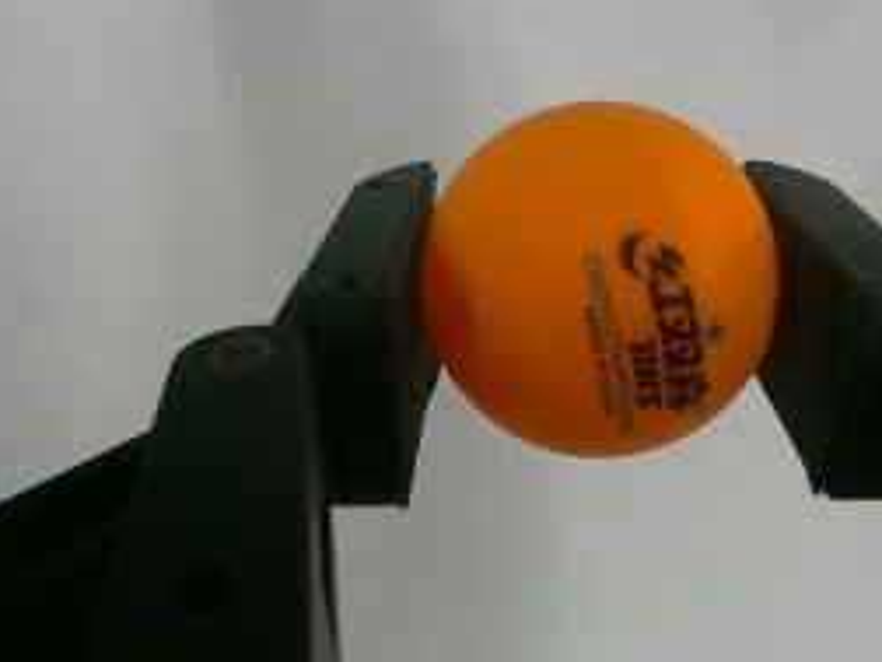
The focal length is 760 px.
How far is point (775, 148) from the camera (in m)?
0.279
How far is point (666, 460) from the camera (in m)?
0.294
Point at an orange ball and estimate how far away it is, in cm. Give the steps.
Location: (600, 253)
Endpoints: (478, 156), (725, 404)
Size in the image = √((725 - 478)² + (404 - 156)²) = 350 px
Actual size ≈ 4.0 cm
Distance from the camera = focal length · actual size / size in the image = 760 · 4.0 / 350 = 8.7 cm
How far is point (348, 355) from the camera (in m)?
0.076
